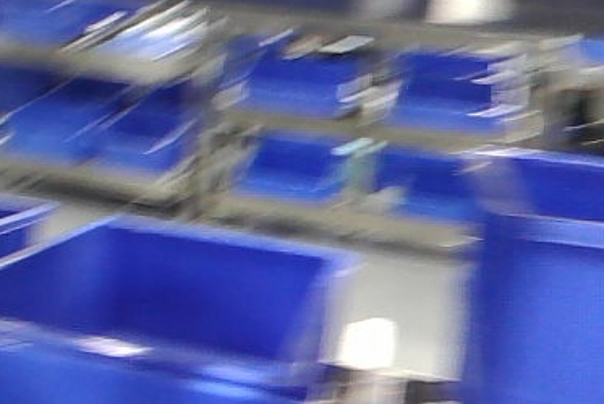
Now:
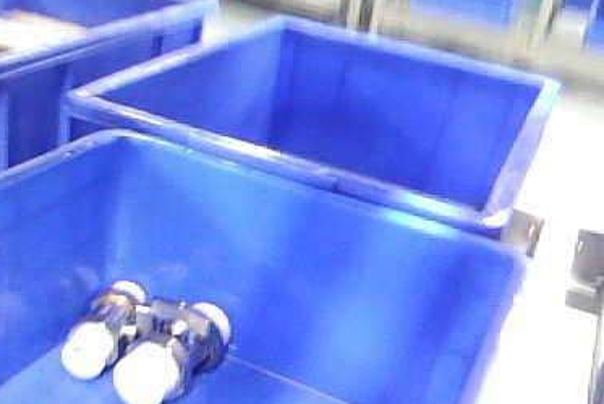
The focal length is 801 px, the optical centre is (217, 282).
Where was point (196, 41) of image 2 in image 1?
[31, 243]
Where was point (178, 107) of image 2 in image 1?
[11, 306]
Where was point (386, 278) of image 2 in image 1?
out of view
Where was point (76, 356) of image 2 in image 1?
out of view
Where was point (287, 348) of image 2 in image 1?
out of view
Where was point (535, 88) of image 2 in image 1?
[333, 259]
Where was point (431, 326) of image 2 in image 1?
out of view
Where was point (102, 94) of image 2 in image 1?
out of view
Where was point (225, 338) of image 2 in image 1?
out of view
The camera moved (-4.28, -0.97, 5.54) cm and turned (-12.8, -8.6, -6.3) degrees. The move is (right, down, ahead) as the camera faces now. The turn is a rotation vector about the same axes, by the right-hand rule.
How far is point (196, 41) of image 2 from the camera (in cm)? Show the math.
Match in image 1: (31, 243)
Lens distortion: small
With the camera's turn undone = (31, 243) rotated by (12.8, 8.6, 6.3) degrees = (165, 47)
Shift in x = 165 - 196 = -31 px
Pixels from centre = 165 - 217 = -52 px
Depth = (focal length * move right - pixels from centre * move ahead) / shift = (801 * (-4.28) - (-52) * 5.54) / (-31) = (-3428.28 - (-288.08)) / (-31) = -3140.2 / (-31) = 101.3 cm
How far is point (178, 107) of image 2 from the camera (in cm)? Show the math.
Match in image 1: (11, 306)
Lens distortion: small
With the camera's turn undone = (11, 306) rotated by (12.8, 8.6, 6.3) degrees = (141, 111)
Shift in x = 141 - 178 = -37 px
Pixels from centre = 141 - 217 = -76 px
Depth = (focal length * move right - pixels from centre * move ahead) / shift = (801 * (-4.28) - (-76) * 5.54) / (-37) = (-3428.28 - (-421.04)) / (-37) = -3007.24 / (-37) = 81.3 cm
